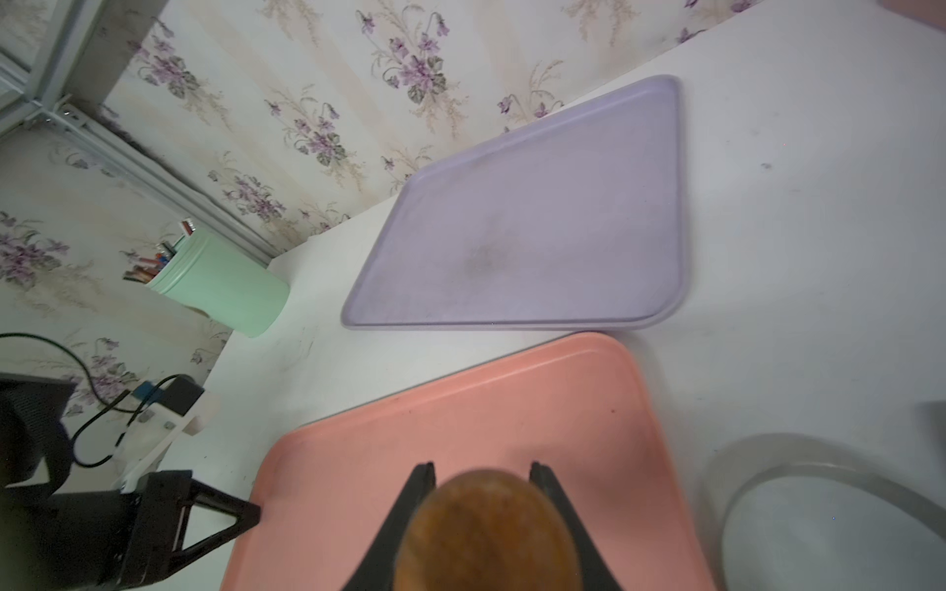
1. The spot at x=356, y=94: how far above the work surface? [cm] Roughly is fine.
It's 14 cm up.
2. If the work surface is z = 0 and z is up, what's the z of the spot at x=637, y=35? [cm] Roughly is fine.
Its height is 2 cm.
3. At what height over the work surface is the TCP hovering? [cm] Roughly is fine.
The drop is 13 cm.
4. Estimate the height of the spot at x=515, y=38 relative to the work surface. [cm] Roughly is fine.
It's 8 cm up.
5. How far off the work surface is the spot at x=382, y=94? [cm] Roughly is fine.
It's 12 cm up.
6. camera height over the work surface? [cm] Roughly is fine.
It's 22 cm up.
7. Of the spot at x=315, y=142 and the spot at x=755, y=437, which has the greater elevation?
The spot at x=315, y=142 is higher.
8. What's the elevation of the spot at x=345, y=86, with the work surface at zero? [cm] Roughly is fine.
It's 15 cm up.
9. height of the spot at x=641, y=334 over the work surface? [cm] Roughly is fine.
Its height is 0 cm.
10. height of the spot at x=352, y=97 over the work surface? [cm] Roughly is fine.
Its height is 14 cm.
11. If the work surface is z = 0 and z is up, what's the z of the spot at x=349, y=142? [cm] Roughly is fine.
Its height is 9 cm.
